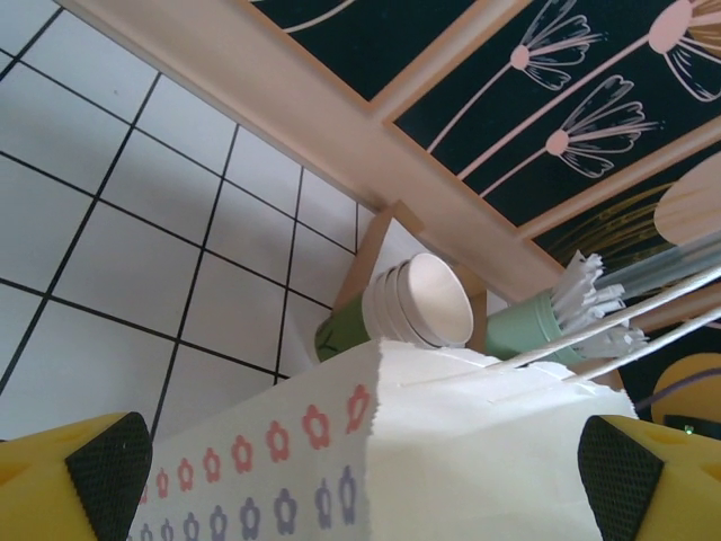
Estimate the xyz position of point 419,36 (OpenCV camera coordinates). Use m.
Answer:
(0.070, -0.268, 0.503)

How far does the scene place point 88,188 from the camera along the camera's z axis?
0.378 meters

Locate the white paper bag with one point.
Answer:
(473, 452)

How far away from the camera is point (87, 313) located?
1.093 feet

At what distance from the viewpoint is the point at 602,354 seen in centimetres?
54.3

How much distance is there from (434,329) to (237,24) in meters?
0.399

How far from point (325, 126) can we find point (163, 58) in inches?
8.13

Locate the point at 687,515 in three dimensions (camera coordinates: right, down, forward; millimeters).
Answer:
(48, 36, 65)

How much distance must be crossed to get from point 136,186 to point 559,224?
2.112 feet

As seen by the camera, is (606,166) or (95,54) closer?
(95,54)

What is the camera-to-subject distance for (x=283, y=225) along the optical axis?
525 millimetres

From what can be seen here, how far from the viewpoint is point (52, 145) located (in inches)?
14.64

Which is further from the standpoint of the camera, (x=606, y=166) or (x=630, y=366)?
(x=630, y=366)

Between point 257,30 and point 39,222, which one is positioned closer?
point 39,222

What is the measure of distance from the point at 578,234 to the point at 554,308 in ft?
0.867

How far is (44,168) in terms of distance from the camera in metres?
0.359

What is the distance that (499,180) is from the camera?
676 millimetres

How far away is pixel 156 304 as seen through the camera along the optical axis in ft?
1.228
